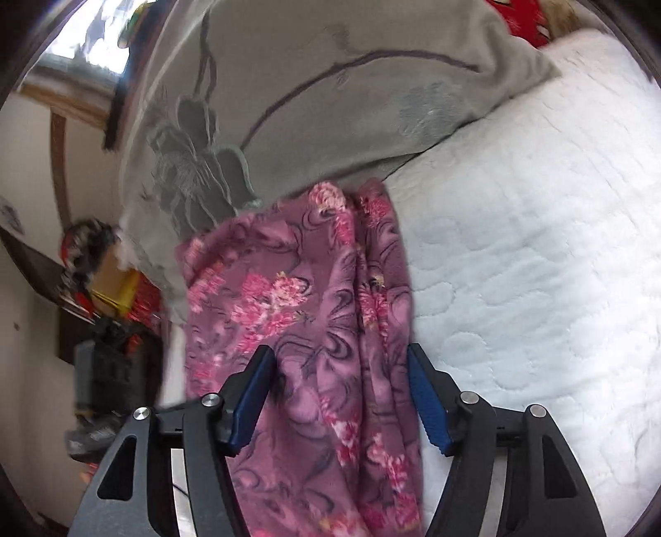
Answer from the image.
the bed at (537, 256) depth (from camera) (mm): 80
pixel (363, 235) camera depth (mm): 138
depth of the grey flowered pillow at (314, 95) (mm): 130
